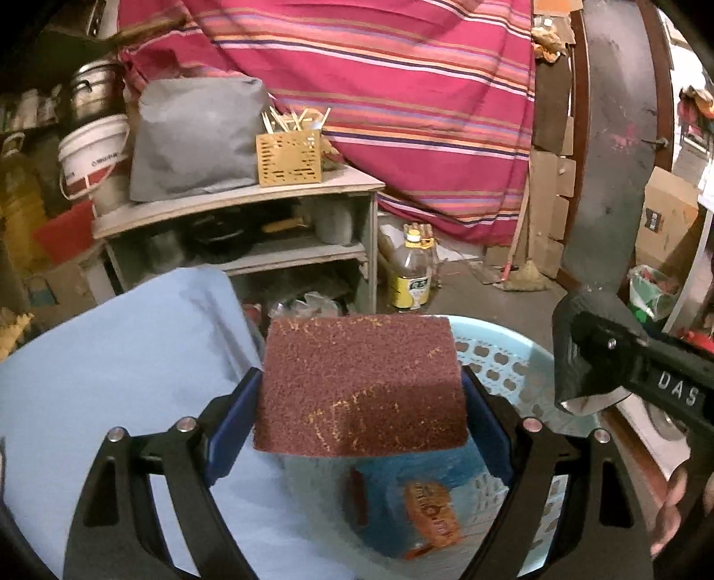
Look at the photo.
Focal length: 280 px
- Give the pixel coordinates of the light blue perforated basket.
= (513, 357)
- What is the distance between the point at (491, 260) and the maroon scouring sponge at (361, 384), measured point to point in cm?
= 156.2
